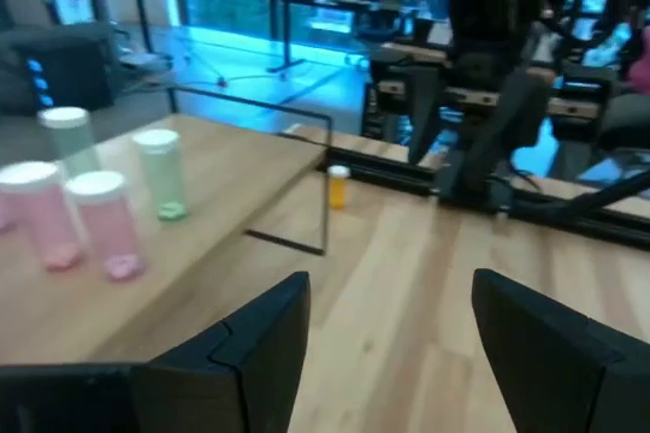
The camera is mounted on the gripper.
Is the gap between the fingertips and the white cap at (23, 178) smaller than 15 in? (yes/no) yes
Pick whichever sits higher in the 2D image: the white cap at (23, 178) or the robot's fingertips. the white cap at (23, 178)
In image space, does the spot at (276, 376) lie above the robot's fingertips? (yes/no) no
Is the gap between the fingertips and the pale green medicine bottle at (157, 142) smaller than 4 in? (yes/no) no
